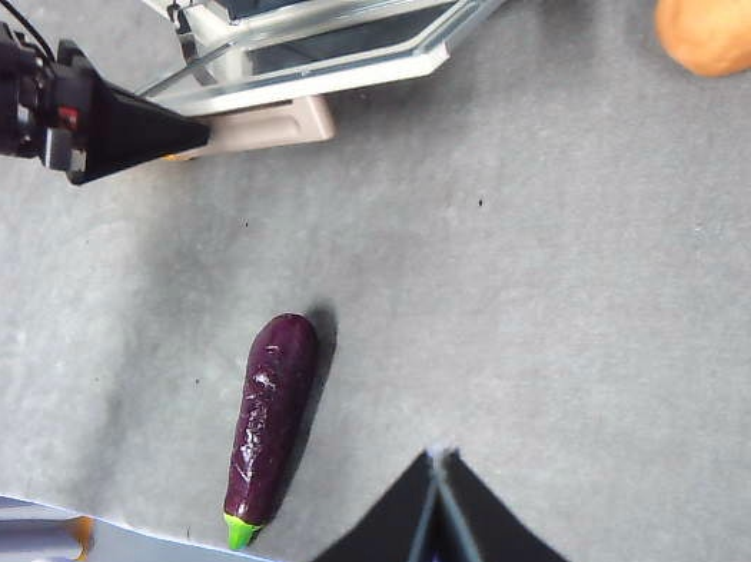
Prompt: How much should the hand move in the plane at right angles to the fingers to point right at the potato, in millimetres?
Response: Right by 147 millimeters, up by 102 millimeters.

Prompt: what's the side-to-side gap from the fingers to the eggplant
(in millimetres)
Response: Left by 115 millimeters.

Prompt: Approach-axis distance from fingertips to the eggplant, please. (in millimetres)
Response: 275 millimeters.

